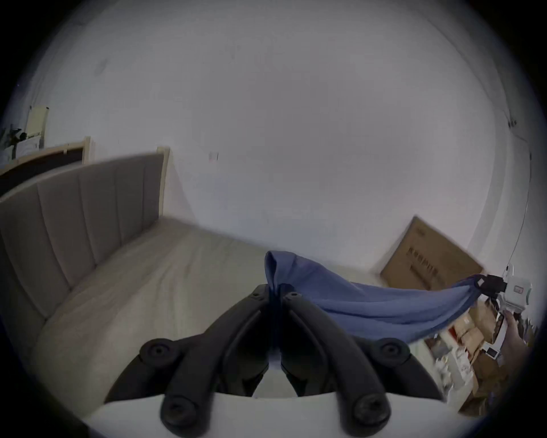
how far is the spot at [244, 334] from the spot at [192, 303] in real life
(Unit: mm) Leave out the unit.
474
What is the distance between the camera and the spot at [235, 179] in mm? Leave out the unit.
760
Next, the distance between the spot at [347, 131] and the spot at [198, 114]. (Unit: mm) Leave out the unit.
734
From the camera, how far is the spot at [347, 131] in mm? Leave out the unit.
659
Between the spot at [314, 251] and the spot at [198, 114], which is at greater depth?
spot at [314, 251]
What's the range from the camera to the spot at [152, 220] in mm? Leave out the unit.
706
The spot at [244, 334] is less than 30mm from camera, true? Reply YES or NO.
NO
